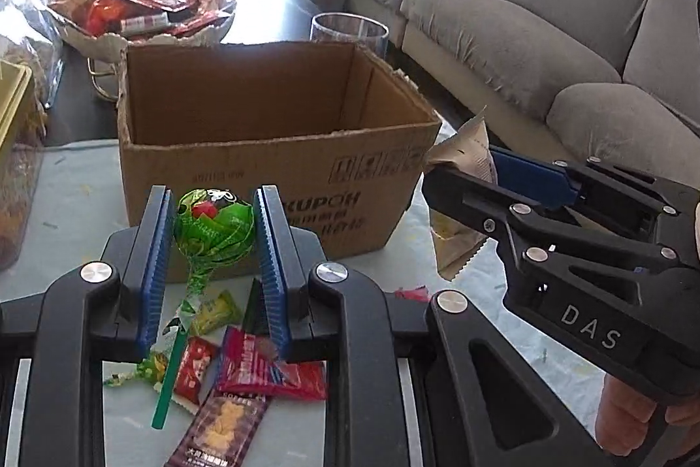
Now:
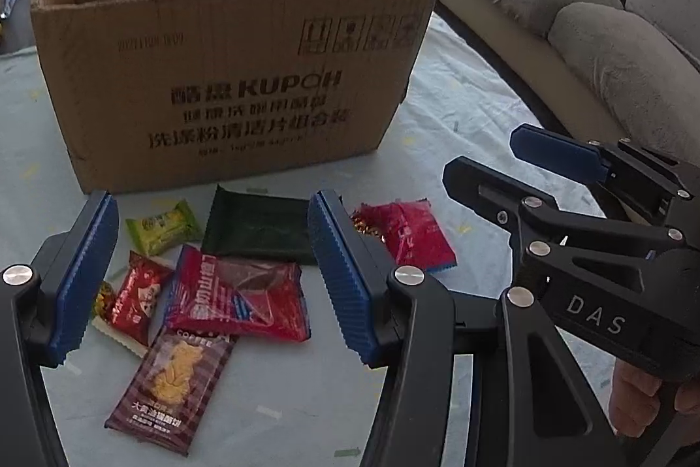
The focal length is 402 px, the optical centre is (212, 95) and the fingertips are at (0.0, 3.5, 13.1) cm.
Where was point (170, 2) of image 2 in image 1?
[237, 148]
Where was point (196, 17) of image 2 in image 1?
[254, 159]
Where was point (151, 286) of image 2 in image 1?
[203, 358]
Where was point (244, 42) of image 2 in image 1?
[289, 175]
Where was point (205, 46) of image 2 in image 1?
[259, 178]
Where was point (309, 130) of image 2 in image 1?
[331, 236]
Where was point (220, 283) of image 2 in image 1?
[259, 356]
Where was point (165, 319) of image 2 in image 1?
[214, 384]
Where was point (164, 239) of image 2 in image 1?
[211, 321]
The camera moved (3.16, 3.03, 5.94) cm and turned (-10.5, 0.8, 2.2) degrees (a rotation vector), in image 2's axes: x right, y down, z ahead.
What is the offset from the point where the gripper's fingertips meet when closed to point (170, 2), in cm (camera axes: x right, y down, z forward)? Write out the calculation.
Match in image 1: (237, 148)
Lens distortion: small
With the camera's turn undone = (237, 148) rotated by (10.5, -0.8, -2.2) degrees = (232, 73)
Disparity in y = 73 - 2 = 71 px
Pixels from centre = 73 - 95 = -22 px
Depth = (focal length × move down - pixels from centre × move ahead) / disparity = (402 × 3.03 - (-22) × 5.94) / 71 = (1218.06 - (-130.68)) / 71 = 1348.74 / 71 = 19.0 cm
Right of the camera = (x - centre x) × depth / focal length = (170 - 212) × 19.0 / 402 = -2.0 cm
Down from the camera = (y - centre y) × depth / focal length = (2 - 95) × 19.0 / 402 = -4.4 cm
From the fingertips = (right, down, depth) - fingertips = (-2.0, -4.4, 19.0) - (0.0, 3.5, 13.1) = (-2.0, -7.9, 5.9) cm
Between the fingers? no
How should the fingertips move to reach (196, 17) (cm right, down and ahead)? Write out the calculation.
Match in image 1: (254, 159)
Lens distortion: small
With the camera's turn undone = (254, 159) rotated by (10.5, -0.8, -2.2) degrees = (249, 83)
Disparity in y = 83 - 17 = 66 px
Pixels from centre = 83 - 95 = -12 px
Depth = (focal length × move down - pixels from centre × move ahead) / disparity = (402 × 3.03 - (-12) × 5.94) / 66 = (1218.06 - (-71.28)) / 66 = 1289.34 / 66 = 19.5 cm
Right of the camera = (x - centre x) × depth / focal length = (196 - 212) × 19.5 / 402 = -0.8 cm
Down from the camera = (y - centre y) × depth / focal length = (17 - 95) × 19.5 / 402 = -3.8 cm
From the fingertips = (right, down, depth) - fingertips = (-0.8, -3.8, 19.5) - (0.0, 3.5, 13.1) = (-0.8, -7.3, 6.4) cm
Between the fingers? no
